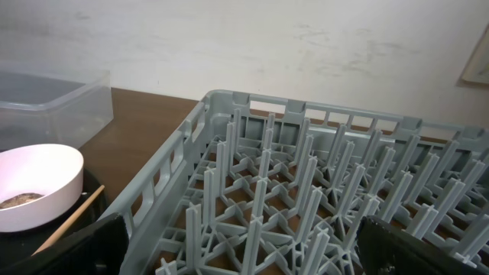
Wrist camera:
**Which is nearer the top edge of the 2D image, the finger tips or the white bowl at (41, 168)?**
the white bowl at (41, 168)

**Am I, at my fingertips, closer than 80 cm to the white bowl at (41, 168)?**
yes

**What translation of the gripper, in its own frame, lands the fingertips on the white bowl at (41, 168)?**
left: 26.5 cm, down: 10.0 cm, forward: 20.2 cm

